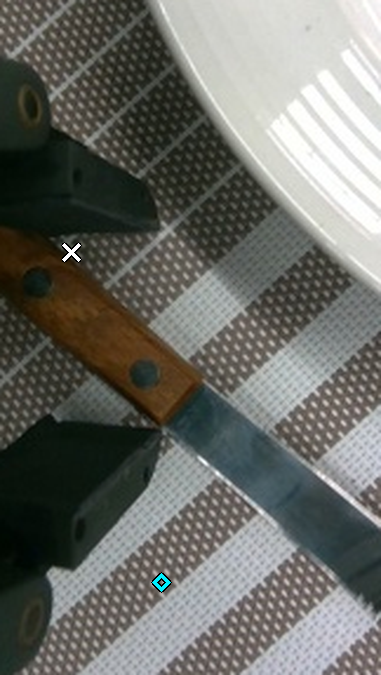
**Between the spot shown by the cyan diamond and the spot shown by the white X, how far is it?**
0.076 m.

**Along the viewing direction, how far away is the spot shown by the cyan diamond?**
0.118 m.

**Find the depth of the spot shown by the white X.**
0.114 m.

